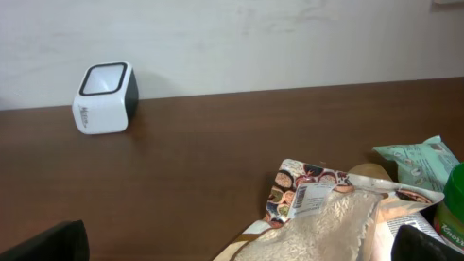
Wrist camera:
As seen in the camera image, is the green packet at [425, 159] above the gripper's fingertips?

yes

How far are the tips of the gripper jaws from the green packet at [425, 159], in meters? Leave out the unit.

0.315

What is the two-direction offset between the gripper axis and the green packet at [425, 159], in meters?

right 0.208, down 0.096

